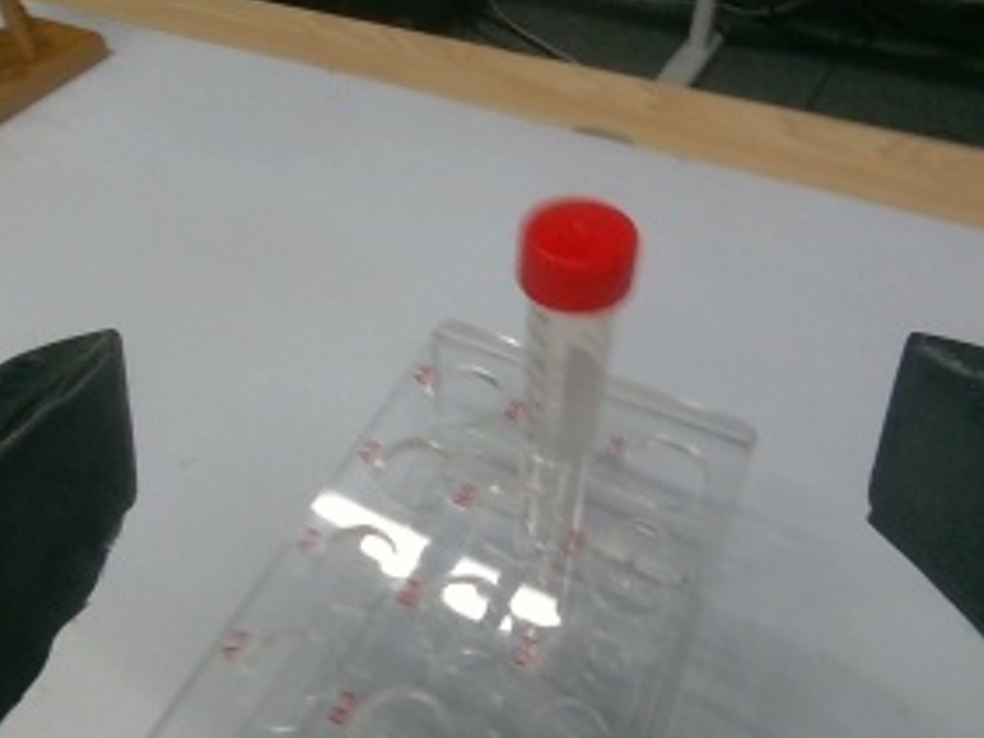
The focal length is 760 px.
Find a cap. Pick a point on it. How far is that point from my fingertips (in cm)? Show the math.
Where the fingertips would meet: pixel (482, 376), depth ≈ 11.2 cm
Cap: pixel (579, 239), depth ≈ 13.1 cm
Ahead = object depth − fingertip depth = 13.1 − 11.2 = 1.9 cm
Right of the fingertips ≈ 1.8 cm
Down from the fingertips ≈ -2.2 cm
Distance = √(ahead² + right² + down²) = √(1.9² + 1.8² + (-2.2)²) = 3.4 cm
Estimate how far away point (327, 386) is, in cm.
27.5
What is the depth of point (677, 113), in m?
0.42
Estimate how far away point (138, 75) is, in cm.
44.6
